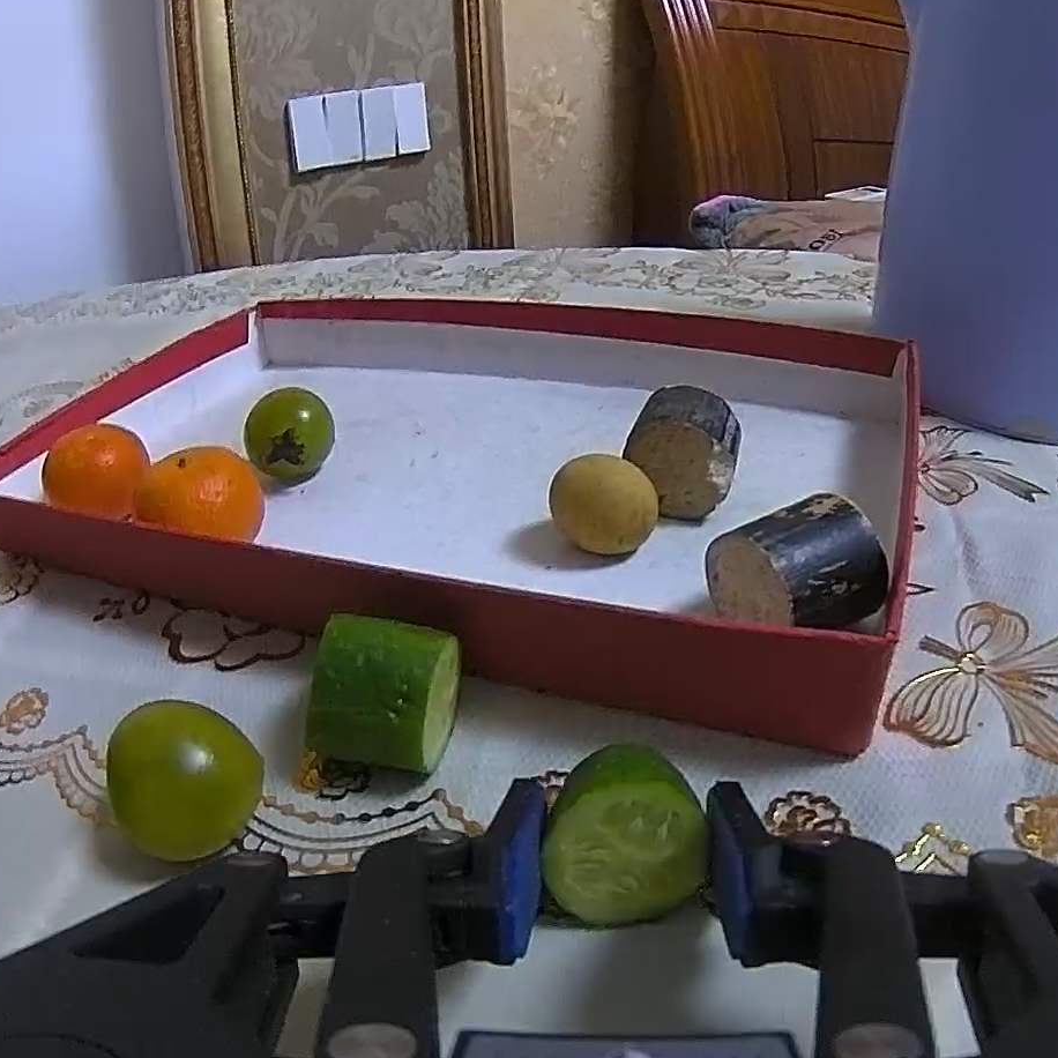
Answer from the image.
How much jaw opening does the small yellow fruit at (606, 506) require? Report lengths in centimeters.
It measures about 3.1 centimeters.

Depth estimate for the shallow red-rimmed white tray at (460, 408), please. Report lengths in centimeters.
Depth: 34.5 centimeters.

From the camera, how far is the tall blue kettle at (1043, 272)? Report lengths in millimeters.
301 millimeters or so.

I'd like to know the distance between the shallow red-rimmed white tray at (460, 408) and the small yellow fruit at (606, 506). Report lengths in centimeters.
Estimated: 13.3 centimeters.

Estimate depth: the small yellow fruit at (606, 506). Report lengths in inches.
I'd say 9.4 inches.

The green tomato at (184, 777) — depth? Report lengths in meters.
It's about 0.152 meters away.

